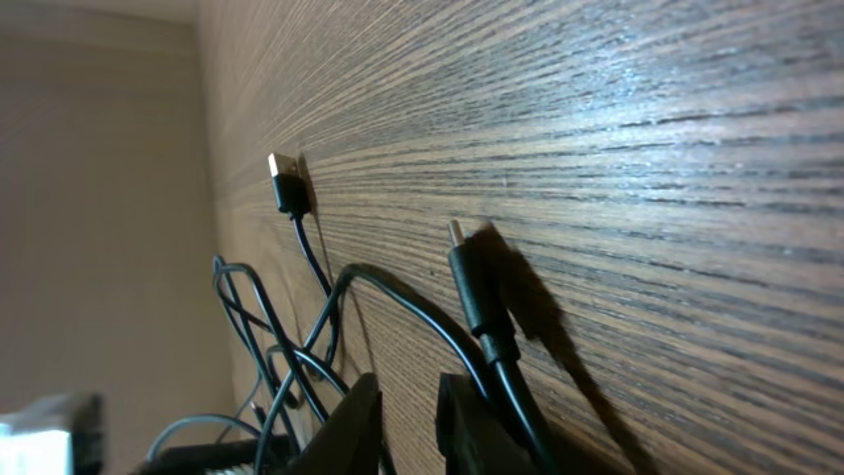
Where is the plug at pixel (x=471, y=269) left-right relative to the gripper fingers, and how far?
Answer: 10 millimeters right
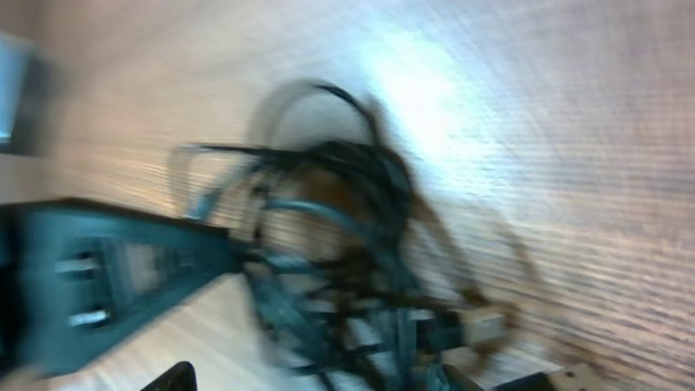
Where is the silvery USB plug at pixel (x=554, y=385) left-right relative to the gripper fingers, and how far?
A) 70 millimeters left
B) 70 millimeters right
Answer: B)
